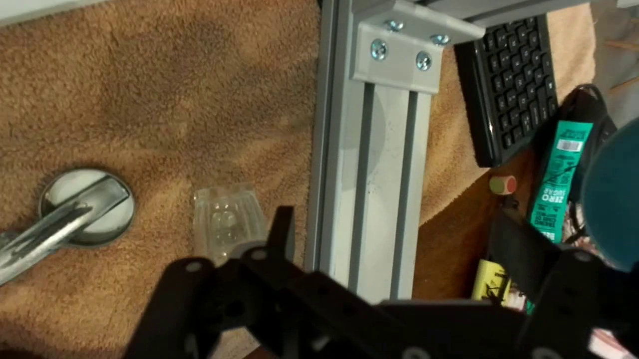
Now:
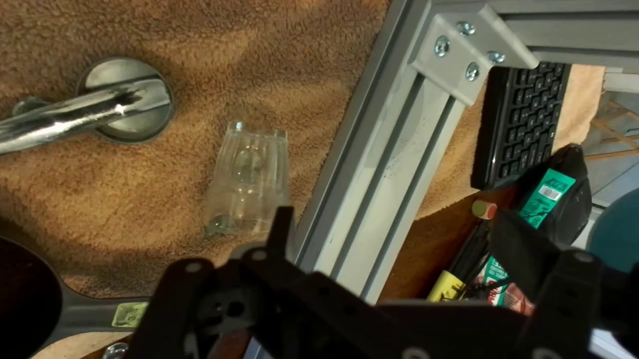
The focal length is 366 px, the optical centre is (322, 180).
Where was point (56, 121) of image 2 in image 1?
[31, 247]
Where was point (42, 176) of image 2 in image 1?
[36, 299]
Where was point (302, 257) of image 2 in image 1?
hidden
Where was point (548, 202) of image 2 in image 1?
[572, 155]
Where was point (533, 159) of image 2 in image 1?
[537, 117]
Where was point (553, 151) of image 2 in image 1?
[560, 101]
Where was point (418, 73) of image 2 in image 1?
[365, 82]
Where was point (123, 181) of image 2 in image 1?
[112, 279]
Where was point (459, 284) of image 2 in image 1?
[502, 269]
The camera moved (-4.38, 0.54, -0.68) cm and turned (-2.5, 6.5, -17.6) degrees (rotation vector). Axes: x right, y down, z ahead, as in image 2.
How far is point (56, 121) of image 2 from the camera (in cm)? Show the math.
In image 1: (31, 247)
Lens distortion: small
Corrected for the turn = (31, 247) rotated by (2.5, -6.5, 17.6) degrees = (-48, 130)
Disparity in x = -48 - 56 = -104 px
Pixels from centre = -48 - 322 = -370 px
Depth = (focal length × move right - pixels from centre × move ahead) / disparity = (366 × (-4.38) - (-370) × (-0.68)) / (-104) = (-1603.08 - 251.6) / (-104) = -1854.68 / (-104) = 17.8 cm
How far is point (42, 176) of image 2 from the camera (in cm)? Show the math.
In image 1: (36, 299)
Lens distortion: small
Corrected for the turn = (36, 299) rotated by (2.5, -6.5, 17.6) degrees = (-58, 186)
Disparity in x = -58 - 42 = -100 px
Pixels from centre = -58 - 322 = -380 px
Depth = (focal length × move right - pixels from centre × move ahead) / disparity = (366 × (-4.38) - (-380) × (-0.68)) / (-100) = (-1603.08 - 258.4) / (-100) = -1861.48 / (-100) = 18.6 cm
